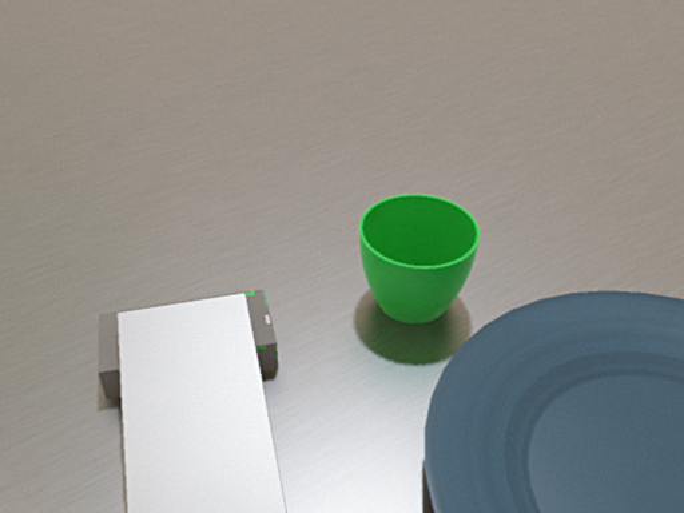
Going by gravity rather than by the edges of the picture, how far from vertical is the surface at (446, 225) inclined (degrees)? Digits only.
7
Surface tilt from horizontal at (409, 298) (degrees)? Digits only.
78
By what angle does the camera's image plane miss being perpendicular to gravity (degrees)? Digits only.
50
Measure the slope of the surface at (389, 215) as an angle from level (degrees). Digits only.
85
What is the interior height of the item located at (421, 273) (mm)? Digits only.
33
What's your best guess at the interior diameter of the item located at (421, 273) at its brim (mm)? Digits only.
45
